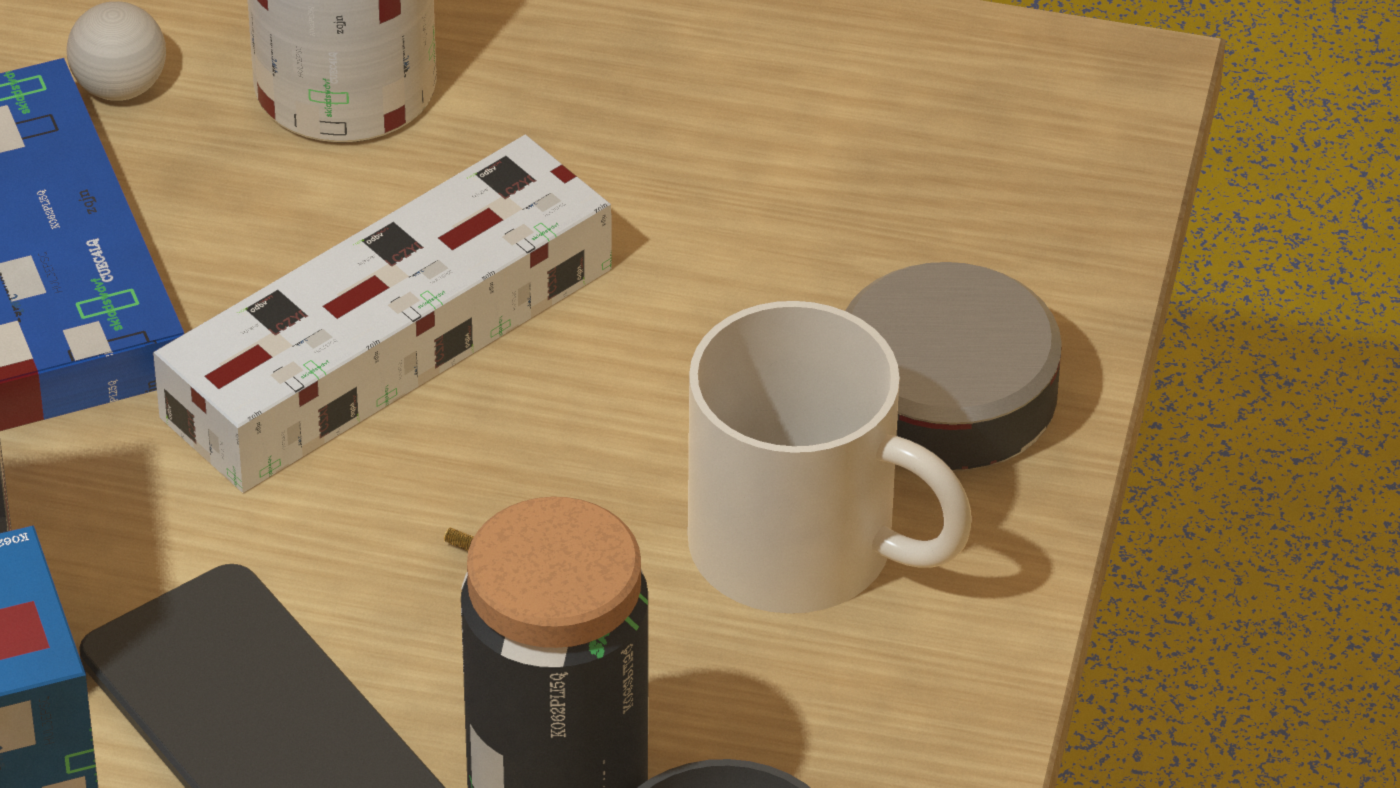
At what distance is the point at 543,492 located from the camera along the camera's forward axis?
2026 millimetres

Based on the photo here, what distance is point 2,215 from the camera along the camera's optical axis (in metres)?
2.09

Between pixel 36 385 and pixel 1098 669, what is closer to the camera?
pixel 36 385

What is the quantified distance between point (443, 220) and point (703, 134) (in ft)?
0.46

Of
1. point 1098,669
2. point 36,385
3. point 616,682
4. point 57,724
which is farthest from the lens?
point 1098,669

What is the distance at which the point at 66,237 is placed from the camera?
6.824 ft

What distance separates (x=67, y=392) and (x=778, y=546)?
0.29 metres

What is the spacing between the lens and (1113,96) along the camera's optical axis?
2179 millimetres

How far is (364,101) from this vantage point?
2136 mm

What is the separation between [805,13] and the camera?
221.2 cm

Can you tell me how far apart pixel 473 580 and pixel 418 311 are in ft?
0.77

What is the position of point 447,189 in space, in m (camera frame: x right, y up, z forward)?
(-0.098, 0.079, 2.085)

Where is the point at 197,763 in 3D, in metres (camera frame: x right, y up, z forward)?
(-0.180, -0.132, 1.923)

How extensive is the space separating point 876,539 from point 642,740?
0.470 ft

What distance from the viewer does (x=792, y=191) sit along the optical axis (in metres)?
2.14

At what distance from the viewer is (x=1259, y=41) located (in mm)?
3097

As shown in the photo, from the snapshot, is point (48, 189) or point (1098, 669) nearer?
point (48, 189)

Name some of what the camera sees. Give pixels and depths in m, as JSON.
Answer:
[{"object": "jar", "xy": [555, 649], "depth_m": 1.823}, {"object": "ball", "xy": [116, 50], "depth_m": 2.143}]
